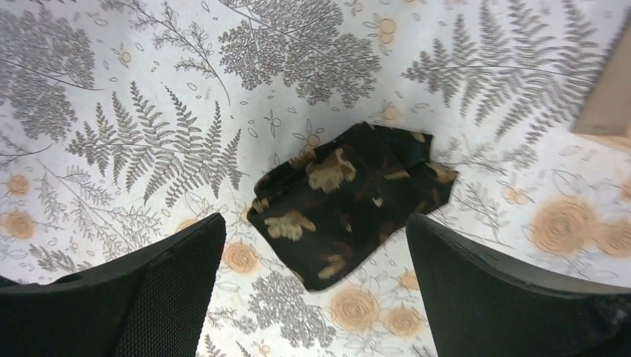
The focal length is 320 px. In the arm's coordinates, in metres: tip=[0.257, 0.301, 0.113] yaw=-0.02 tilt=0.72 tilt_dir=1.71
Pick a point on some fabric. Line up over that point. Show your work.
Fabric: pixel (338, 197)
Spot straight below the gripper: (328, 199)
Error right in the picture ≈ 0.005 m
Error up in the picture ≈ 0.001 m
Picture right, in the arm's axes = (cos(yaw), sin(yaw)) = (cos(-0.02), sin(-0.02)) = (1.000, -0.020)
Picture up, in the arm's axes = (-sin(yaw), cos(yaw)) = (0.020, 1.000)
Move = error right × picture right + error up × picture up = 0.005 × (1.000, -0.020) + 0.001 × (0.020, 1.000) = (0.005, 0.001) m
Goal = tip + move = (0.257, 0.301) + (0.005, 0.001) = (0.262, 0.302) m
Distance to move = √(0.005² + 0.001²) = 0.005 m
Already lined up (within 0.02 m)? 0.005 < 0.02, so yes
